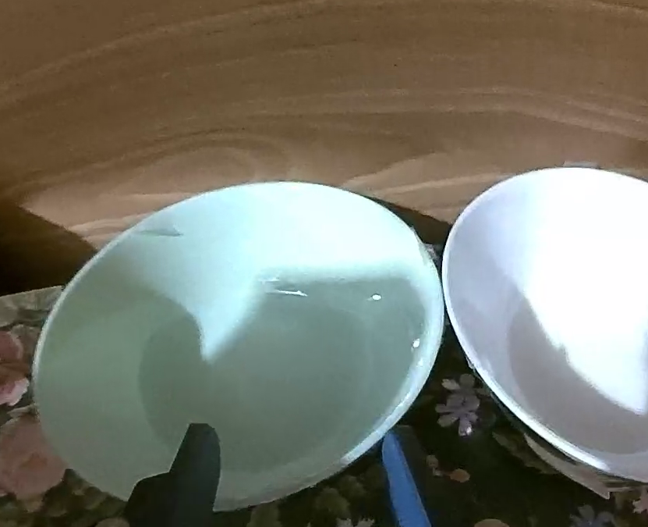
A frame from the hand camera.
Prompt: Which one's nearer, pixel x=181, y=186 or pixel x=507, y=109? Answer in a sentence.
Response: Between pixel x=507, y=109 and pixel x=181, y=186, the nearer to the camera turns out to be pixel x=507, y=109.

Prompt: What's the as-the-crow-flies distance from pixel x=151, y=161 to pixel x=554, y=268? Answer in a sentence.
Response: The direct distance between pixel x=151, y=161 and pixel x=554, y=268 works out to 18.3 cm.

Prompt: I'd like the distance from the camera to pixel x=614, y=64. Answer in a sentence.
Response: From where the picture was taken, pixel x=614, y=64 is about 16.3 cm away.

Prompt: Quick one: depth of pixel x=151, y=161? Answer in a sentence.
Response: The camera's distance to pixel x=151, y=161 comes out to 20.5 cm.

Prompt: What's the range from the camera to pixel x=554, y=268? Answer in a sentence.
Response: Pixel x=554, y=268 appears at a camera distance of 19.2 cm.

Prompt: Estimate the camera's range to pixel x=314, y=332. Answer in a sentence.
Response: Relative to the camera, pixel x=314, y=332 sits at a depth of 19.9 cm.

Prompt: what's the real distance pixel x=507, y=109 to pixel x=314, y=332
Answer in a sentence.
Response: The direct distance between pixel x=507, y=109 and pixel x=314, y=332 works out to 12.5 cm.

